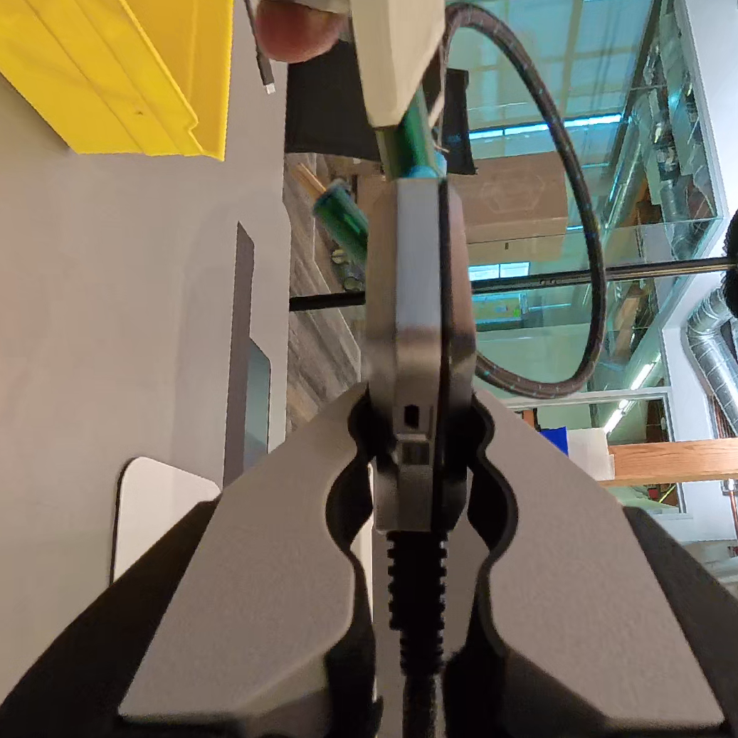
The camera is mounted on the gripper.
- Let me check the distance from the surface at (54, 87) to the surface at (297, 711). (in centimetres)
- 42.1 cm
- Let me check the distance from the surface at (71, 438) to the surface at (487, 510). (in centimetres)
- 36.6 cm
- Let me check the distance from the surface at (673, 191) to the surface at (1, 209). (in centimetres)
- 561.8 cm
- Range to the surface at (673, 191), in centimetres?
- 498.8 cm
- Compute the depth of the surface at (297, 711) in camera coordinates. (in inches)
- 2.5 in
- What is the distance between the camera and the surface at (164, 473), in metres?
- 0.489 m
